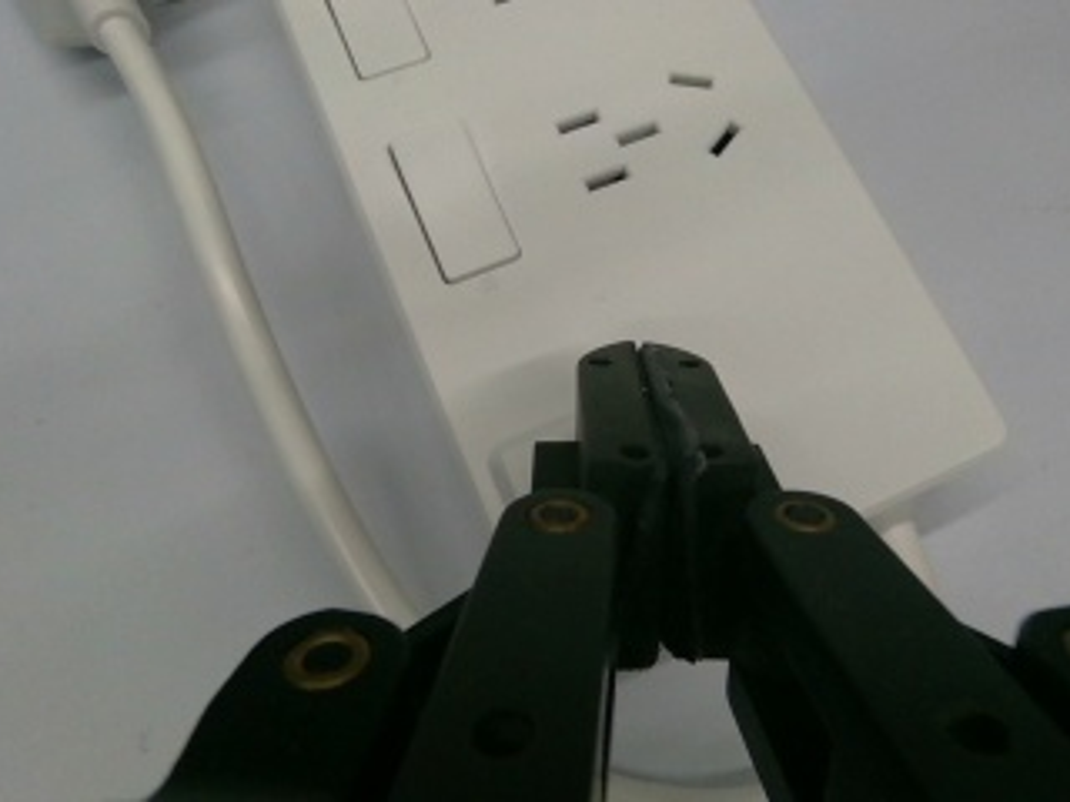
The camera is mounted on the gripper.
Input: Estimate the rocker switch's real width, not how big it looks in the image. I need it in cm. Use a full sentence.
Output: From the image, the width of the rocker switch is estimated at 1.4 cm.
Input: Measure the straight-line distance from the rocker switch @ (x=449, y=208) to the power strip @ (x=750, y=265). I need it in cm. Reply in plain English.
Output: Straight-line distance, the rocker switch to the power strip: 5.3 cm.
